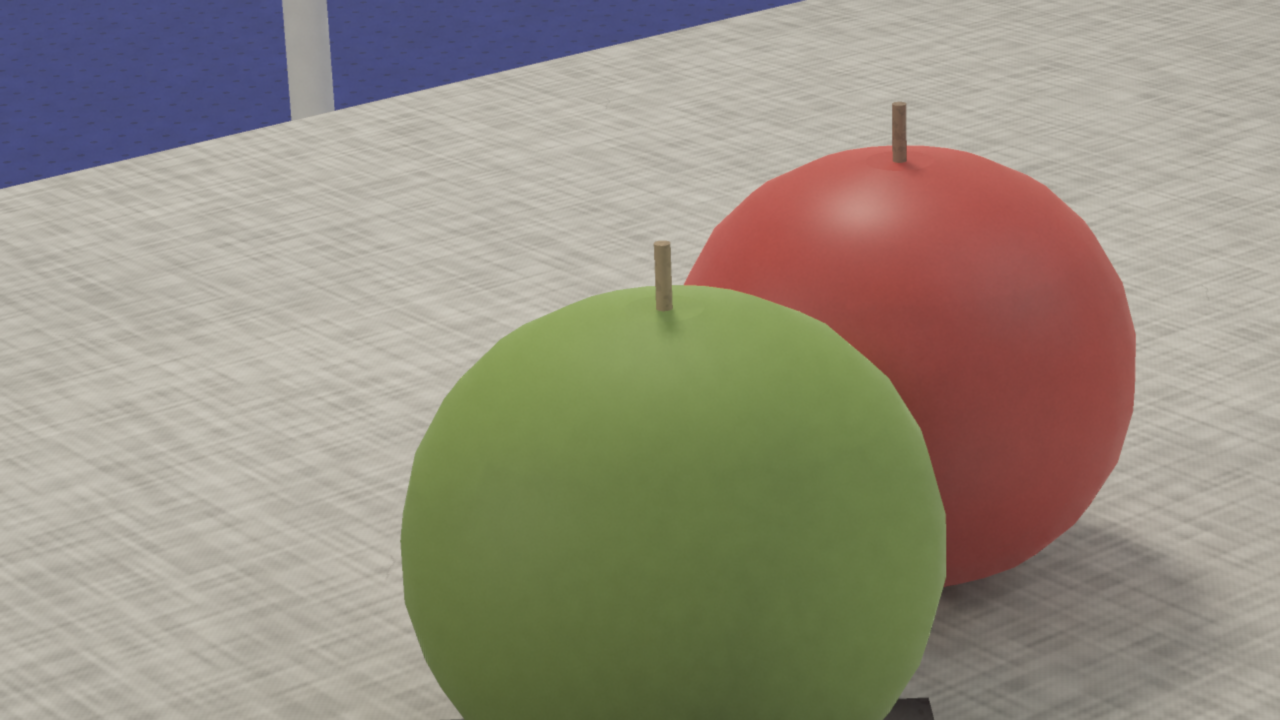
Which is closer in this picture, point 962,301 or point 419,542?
point 419,542

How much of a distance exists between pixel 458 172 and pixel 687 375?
1.194 ft

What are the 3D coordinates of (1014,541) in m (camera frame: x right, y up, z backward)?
(0.063, -0.031, -0.534)

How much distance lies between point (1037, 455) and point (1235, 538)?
0.068 metres

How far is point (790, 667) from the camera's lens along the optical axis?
1.462ft

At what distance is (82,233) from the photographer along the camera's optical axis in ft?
2.527

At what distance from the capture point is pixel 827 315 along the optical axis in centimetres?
51.9

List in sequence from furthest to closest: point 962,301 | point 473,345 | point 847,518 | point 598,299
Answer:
point 473,345, point 962,301, point 598,299, point 847,518

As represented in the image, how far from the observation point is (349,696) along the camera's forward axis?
1.728ft

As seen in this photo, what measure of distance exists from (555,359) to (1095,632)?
0.130m

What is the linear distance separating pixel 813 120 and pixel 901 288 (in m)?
0.326

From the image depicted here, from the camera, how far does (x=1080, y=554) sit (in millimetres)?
570

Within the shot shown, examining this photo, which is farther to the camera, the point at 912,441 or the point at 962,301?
the point at 962,301

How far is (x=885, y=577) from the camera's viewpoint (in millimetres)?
452

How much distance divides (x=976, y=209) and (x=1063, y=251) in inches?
0.65

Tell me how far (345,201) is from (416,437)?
16.4cm

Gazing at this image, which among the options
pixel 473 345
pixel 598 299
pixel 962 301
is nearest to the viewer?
pixel 598 299

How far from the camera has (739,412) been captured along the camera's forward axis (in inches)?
17.58

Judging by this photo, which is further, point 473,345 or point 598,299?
point 473,345

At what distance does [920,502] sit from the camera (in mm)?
462

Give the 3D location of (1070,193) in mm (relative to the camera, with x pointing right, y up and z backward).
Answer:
(105, 41, -771)

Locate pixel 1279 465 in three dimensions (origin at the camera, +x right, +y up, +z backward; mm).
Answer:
(123, -20, -605)

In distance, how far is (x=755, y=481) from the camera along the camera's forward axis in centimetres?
44.2
